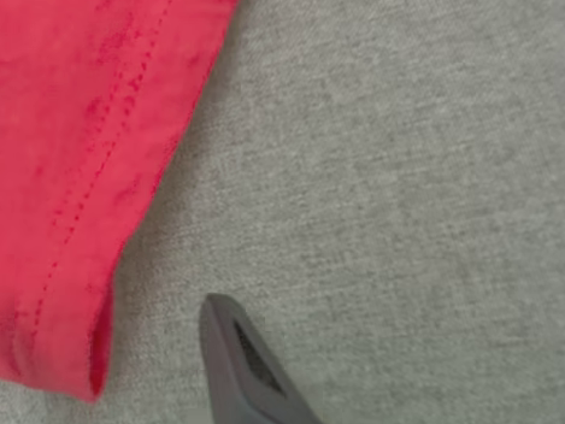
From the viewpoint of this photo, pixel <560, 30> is 12.8 centimetres away.
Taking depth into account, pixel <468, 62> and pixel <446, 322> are 5.0 centimetres apart.
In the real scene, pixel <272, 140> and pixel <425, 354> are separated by 5.1 centimetres, point to point.
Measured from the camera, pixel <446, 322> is 12.4 centimetres away.
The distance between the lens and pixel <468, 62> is 12.9 centimetres.
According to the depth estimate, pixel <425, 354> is 12.3 centimetres from the camera.
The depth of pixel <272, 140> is 13.1 centimetres.
